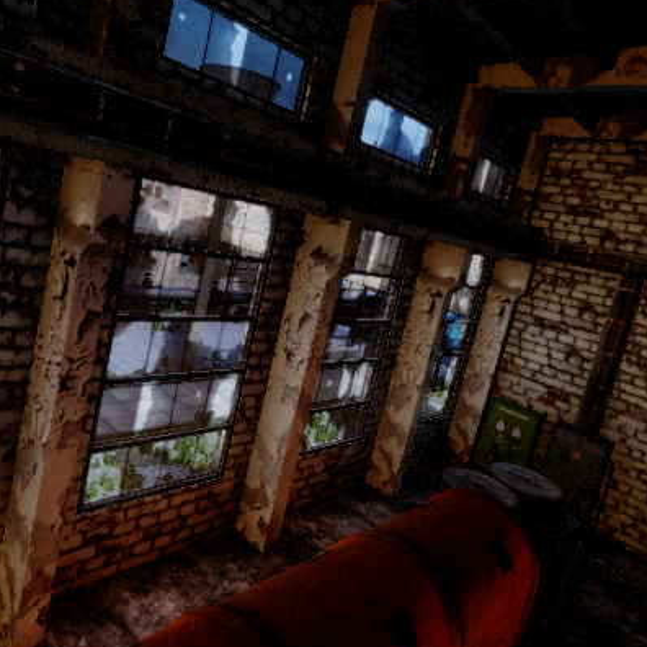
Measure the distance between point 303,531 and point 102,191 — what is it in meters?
8.34

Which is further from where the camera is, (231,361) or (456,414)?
(231,361)

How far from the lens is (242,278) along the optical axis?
3515cm

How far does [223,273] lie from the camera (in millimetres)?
33697

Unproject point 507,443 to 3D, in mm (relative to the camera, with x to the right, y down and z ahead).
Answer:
(5135, 3354, 16125)

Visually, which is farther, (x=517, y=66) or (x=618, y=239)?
(x=618, y=239)

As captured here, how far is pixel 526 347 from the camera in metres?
16.3

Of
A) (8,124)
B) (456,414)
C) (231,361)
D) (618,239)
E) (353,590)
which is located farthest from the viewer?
(231,361)

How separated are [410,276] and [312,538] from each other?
621cm

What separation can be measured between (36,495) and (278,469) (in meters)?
4.54

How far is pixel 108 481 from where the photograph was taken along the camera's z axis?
1119 centimetres

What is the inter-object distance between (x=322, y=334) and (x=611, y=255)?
373 inches

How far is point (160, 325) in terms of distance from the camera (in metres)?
24.5

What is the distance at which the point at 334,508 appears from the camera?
12.4m

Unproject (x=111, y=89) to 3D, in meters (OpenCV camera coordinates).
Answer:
(-2.25, -2.49, 5.12)

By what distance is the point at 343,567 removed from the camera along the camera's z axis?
7.01 m

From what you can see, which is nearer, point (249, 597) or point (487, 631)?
point (249, 597)

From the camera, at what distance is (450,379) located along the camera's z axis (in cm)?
1686

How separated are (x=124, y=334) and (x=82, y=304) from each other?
59.9 ft

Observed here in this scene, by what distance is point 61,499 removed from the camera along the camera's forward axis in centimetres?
640

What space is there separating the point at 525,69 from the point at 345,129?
475 centimetres

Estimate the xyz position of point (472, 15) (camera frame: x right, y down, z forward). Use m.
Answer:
(2.51, -5.27, 8.88)

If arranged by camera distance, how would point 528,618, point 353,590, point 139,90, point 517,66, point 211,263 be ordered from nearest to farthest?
point 139,90 → point 353,590 → point 528,618 → point 517,66 → point 211,263
